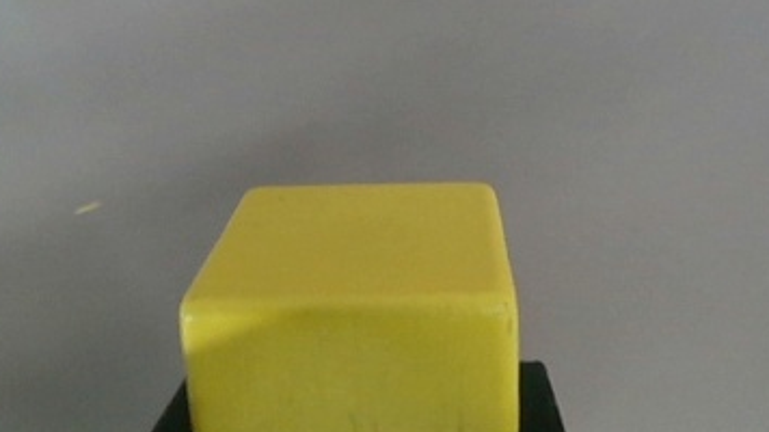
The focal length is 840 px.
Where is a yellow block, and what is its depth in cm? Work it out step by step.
Position in the image: (353, 309)
Endpoints: (189, 380), (515, 380)
Size in the image = 515 − 189 = 326 px
Real size ≈ 4.9 cm
Distance from the camera = focal length × real size / size in the image = 840 × 4.9 / 326 = 12.6 cm
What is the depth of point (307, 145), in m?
0.45
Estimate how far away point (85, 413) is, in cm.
49.8
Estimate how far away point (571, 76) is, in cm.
43.0
